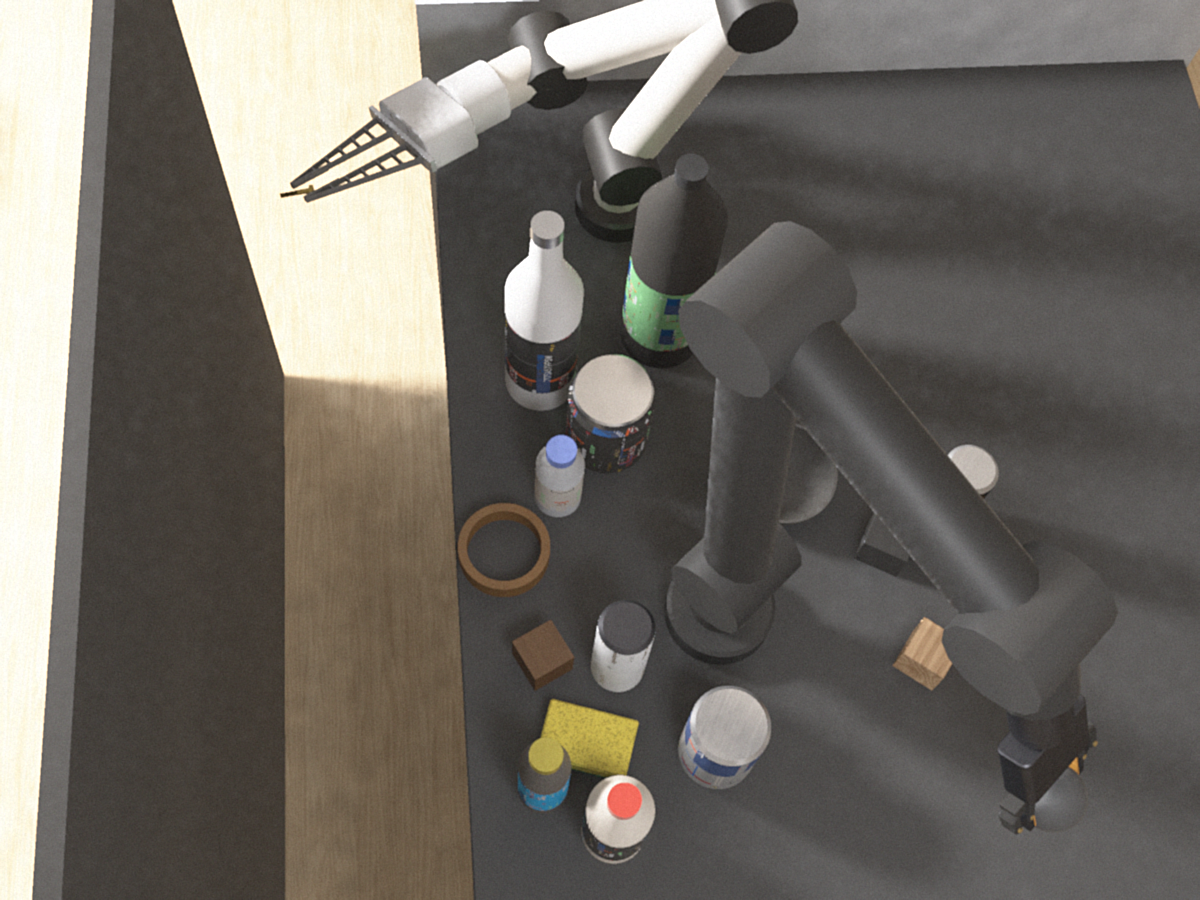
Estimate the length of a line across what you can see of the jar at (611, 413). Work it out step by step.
Physical size ≈ 8.5 cm
Edges: (567, 410), (651, 417)
Size in pixels = √((651 − 567)² + (417 − 410)²) = 84 px
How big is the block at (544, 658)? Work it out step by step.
Physical size ≈ 5.1 cm
Edges: (529, 632), (556, 678)
Size in pixels = √((556 − 529)² + (678 − 632)²) = 53 px
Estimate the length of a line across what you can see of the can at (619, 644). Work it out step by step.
Physical size ≈ 5.1 cm
Edges: (595, 639), (649, 652)
Size in pixels = √((649 − 595)² + (652 − 639)²) = 56 px
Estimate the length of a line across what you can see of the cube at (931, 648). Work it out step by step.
Physical size ≈ 5.8 cm
Edges: (913, 678), (943, 629)
Size in pixels = √((943 − 913)² + (678 − 629)²) = 57 px
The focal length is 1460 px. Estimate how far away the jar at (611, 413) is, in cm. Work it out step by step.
Depth = focal length × physical size ÷ size in pixels = 1460 × 8.5 ÷ 84 = 147.7 cm
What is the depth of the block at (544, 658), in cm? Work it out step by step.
Depth = focal length × physical size ÷ size in pixels = 1460 × 5.1 ÷ 53 = 140.5 cm
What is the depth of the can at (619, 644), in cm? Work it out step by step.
Depth = focal length × physical size ÷ size in pixels = 1460 × 5.1 ÷ 56 = 133.0 cm
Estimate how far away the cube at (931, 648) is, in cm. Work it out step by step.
Depth = focal length × physical size ÷ size in pixels = 1460 × 5.8 ÷ 57 = 148.6 cm
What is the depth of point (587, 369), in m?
1.464
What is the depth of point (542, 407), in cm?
156.3
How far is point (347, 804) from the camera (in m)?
2.120
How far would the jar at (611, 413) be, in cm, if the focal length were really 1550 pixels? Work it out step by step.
Depth = focal length × physical size ÷ size in pixels = 1550 × 8.5 ÷ 84 = 156.8 cm
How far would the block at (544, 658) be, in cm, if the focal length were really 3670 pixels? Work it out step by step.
Depth = focal length × physical size ÷ size in pixels = 3670 × 5.1 ÷ 53 = 353.2 cm
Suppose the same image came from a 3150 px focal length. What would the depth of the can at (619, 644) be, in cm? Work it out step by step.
Depth = focal length × physical size ÷ size in pixels = 3150 × 5.1 ÷ 56 = 286.9 cm
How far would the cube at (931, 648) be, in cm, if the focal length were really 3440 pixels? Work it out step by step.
Depth = focal length × physical size ÷ size in pixels = 3440 × 5.8 ÷ 57 = 350.0 cm
